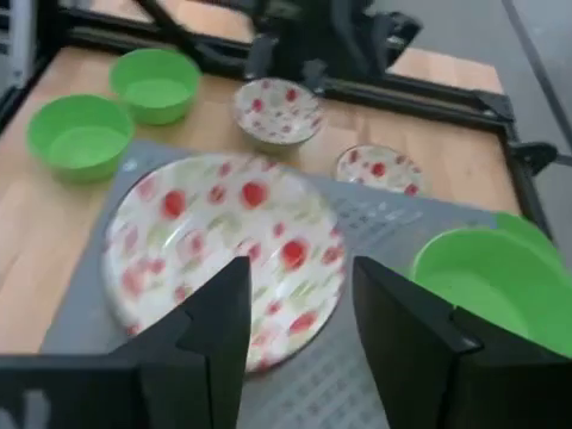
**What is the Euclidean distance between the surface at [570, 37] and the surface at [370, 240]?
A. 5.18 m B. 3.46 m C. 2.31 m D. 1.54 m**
B

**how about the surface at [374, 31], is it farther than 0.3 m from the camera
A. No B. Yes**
B

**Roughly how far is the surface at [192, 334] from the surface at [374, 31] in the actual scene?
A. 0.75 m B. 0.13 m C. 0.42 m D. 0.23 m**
C

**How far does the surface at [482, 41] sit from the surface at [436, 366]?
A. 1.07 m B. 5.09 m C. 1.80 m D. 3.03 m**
D

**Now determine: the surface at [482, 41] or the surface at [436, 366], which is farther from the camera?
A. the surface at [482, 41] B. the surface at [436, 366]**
A

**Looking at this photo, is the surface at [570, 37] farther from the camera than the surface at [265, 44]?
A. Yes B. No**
A

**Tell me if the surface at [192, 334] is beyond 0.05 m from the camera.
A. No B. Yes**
B

